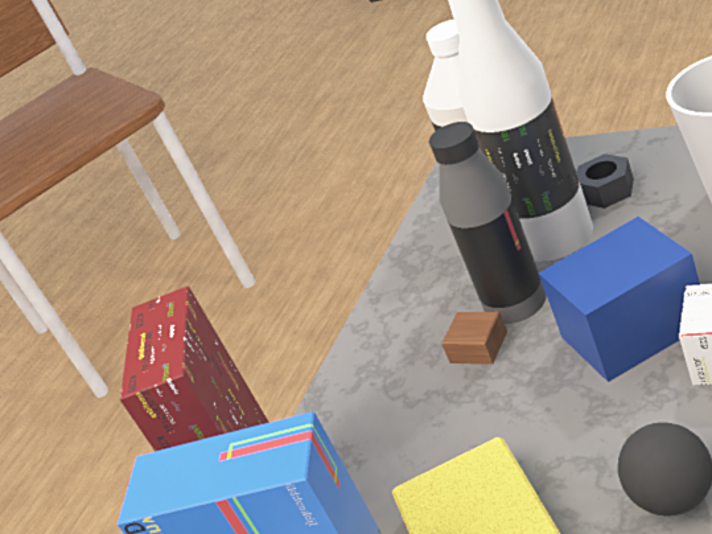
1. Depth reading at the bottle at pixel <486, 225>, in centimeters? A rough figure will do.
approximately 71 centimeters
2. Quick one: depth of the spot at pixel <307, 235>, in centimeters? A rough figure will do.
approximately 240 centimeters
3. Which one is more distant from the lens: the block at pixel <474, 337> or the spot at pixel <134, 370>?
the block at pixel <474, 337>
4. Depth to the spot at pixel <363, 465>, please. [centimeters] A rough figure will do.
approximately 70 centimeters
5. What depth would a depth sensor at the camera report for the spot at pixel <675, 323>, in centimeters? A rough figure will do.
approximately 68 centimeters
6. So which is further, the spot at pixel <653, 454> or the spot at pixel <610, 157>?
the spot at pixel <610, 157>
